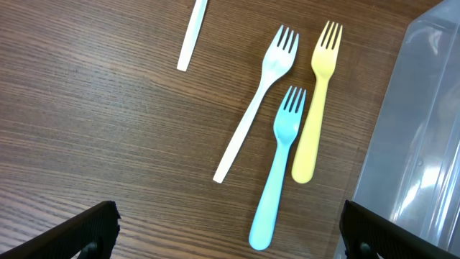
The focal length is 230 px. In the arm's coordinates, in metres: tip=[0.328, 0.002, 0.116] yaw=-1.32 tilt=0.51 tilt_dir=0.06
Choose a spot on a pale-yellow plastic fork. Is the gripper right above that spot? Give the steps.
Pale-yellow plastic fork: pixel (326, 50)
Spot straight below the gripper: (214, 170)
Gap right in the picture ≈ 0.110 m
Gap up in the picture ≈ 0.120 m
Picture right, in the arm's axes = (cos(yaw), sin(yaw)) = (cos(-1.32), sin(-1.32)) = (0.248, -0.969)
Picture up, in the arm's axes = (-sin(yaw), cos(yaw)) = (0.969, 0.248)
Move = gap right × picture right + gap up × picture up = 0.110 × (0.248, -0.969) + 0.120 × (0.969, 0.248) = (0.144, -0.077) m
New position = tip + move = (0.328, 0.002) + (0.144, -0.077) = (0.472, -0.075) m
Distance to move = √(0.144² + (-0.077)²) = 0.163 m
Lined up (within 0.02 m)? 0.163 ≥ 0.02, so no
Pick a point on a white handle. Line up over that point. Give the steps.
White handle: pixel (243, 128)
Spot straight below the gripper: (214, 170)
Gap right in the picture ≈ 0.027 m
Gap up in the picture ≈ 0.041 m
Picture right, in the arm's axes = (cos(yaw), sin(yaw)) = (cos(-1.32), sin(-1.32)) = (0.248, -0.969)
Picture up, in the arm's axes = (-sin(yaw), cos(yaw)) = (0.969, 0.248)
Move = gap right × picture right + gap up × picture up = 0.027 × (0.248, -0.969) + 0.041 × (0.969, 0.248) = (0.046, -0.016) m
New position = tip + move = (0.328, 0.002) + (0.046, -0.016) = (0.374, -0.014) m
Distance to move = √(0.046² + (-0.016)²) = 0.049 m
Already lined up (within 0.02 m)? 0.049 ≥ 0.02, so no
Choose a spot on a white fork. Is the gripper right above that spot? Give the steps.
White fork: pixel (280, 55)
Spot straight below the gripper: (214, 170)
Gap right in the picture ≈ 0.060 m
Gap up in the picture ≈ 0.110 m
Picture right, in the arm's axes = (cos(yaw), sin(yaw)) = (cos(-1.32), sin(-1.32)) = (0.248, -0.969)
Picture up, in the arm's axes = (-sin(yaw), cos(yaw)) = (0.969, 0.248)
Move = gap right × picture right + gap up × picture up = 0.060 × (0.248, -0.969) + 0.110 × (0.969, 0.248) = (0.121, -0.031) m
New position = tip + move = (0.328, 0.002) + (0.121, -0.031) = (0.449, -0.029) m
Distance to move = √(0.121² + (-0.031)²) = 0.125 m
Lined up (within 0.02 m)? 0.125 ≥ 0.02, so no
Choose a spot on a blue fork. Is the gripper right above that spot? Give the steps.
Blue fork: pixel (286, 125)
Spot straight below the gripper: (214, 170)
Gap right in the picture ≈ 0.069 m
Gap up in the picture ≈ 0.044 m
Picture right, in the arm's axes = (cos(yaw), sin(yaw)) = (cos(-1.32), sin(-1.32)) = (0.248, -0.969)
Picture up, in the arm's axes = (-sin(yaw), cos(yaw)) = (0.969, 0.248)
Move = gap right × picture right + gap up × picture up = 0.069 × (0.248, -0.969) + 0.044 × (0.969, 0.248) = (0.060, -0.056) m
New position = tip + move = (0.328, 0.002) + (0.060, -0.056) = (0.388, -0.054) m
Distance to move = √(0.060² + (-0.056)²) = 0.082 m
Lined up (within 0.02 m)? 0.082 ≥ 0.02, so no
